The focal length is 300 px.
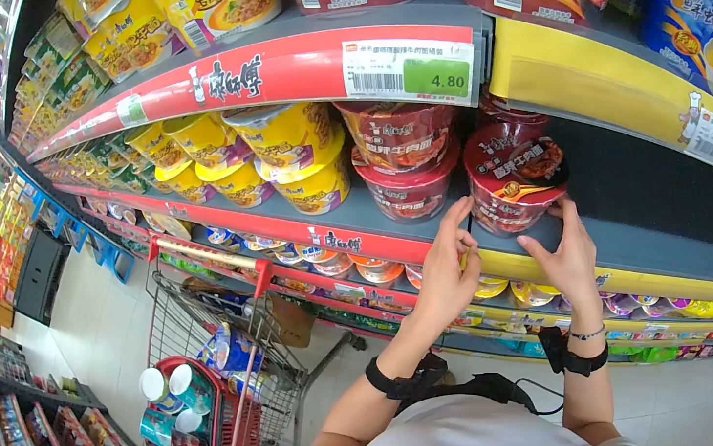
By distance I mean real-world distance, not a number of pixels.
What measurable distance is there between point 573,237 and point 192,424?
0.960 metres

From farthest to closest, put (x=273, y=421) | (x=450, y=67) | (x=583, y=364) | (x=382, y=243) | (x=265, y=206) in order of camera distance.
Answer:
(x=273, y=421)
(x=265, y=206)
(x=382, y=243)
(x=583, y=364)
(x=450, y=67)

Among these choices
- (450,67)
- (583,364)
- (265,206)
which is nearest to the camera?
(450,67)

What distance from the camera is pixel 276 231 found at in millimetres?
498

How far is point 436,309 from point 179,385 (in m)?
0.743

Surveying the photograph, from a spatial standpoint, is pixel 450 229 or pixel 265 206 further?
pixel 265 206

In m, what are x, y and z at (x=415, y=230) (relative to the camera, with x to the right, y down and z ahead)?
(0.083, 0.011, 0.416)

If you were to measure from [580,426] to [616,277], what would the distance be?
0.727 feet

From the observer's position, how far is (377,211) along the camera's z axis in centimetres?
44.9

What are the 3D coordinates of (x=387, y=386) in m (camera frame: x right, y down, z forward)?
(0.034, 0.196, 0.323)

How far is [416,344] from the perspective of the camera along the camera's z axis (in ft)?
1.040

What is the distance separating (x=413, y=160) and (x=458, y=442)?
0.285m

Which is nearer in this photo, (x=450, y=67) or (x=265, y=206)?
(x=450, y=67)

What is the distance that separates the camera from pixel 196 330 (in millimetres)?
916

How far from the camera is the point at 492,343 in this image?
96.2 centimetres

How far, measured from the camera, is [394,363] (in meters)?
0.323

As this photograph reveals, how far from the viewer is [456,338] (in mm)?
1050

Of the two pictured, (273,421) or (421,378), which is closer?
(421,378)

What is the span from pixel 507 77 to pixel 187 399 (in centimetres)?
90.8

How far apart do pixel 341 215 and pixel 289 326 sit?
58.1 centimetres

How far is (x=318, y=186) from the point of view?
0.411 metres

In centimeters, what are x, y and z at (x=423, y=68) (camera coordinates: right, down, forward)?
(3.8, -9.2, 15.9)

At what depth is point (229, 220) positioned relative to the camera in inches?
21.00
